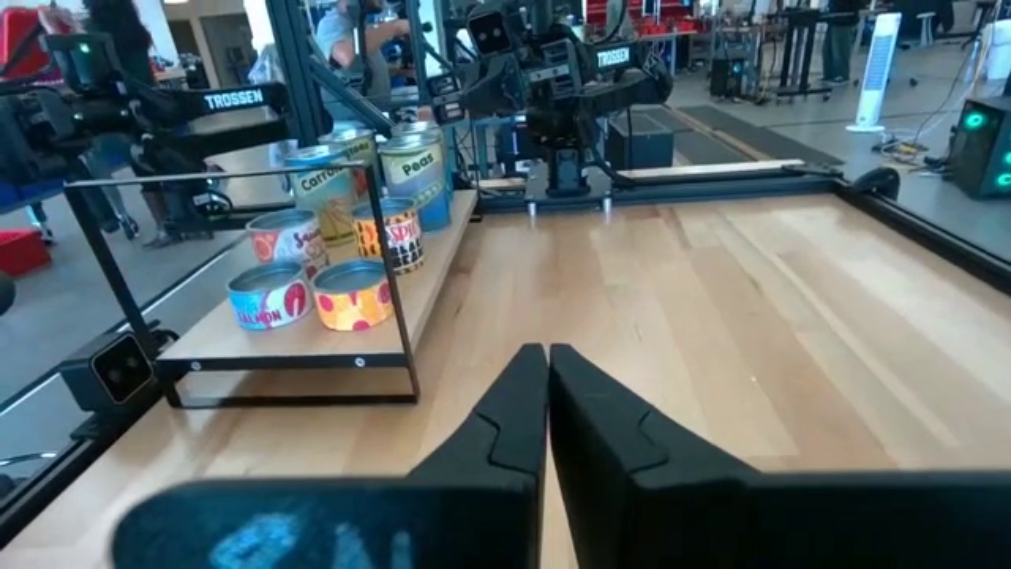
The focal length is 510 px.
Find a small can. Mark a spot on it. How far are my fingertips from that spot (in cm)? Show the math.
Where the fingertips would meet: pixel (555, 368), depth: about 10.9 cm
Small can: pixel (349, 285), depth: about 39.9 cm
Ahead = object depth - fingertip depth = 39.9 - 10.9 = 29.0 cm
Right of the fingertips: about -13.2 cm
Down from the fingertips: about -1.6 cm
Total distance = sqrt(ahead^2 + right^2 + down^2) = sqrt(29.0^2 + (-13.2)^2 + (-1.6)^2) = 31.9 cm
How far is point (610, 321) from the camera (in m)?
0.463
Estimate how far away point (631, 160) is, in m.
2.328
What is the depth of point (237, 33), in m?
3.640
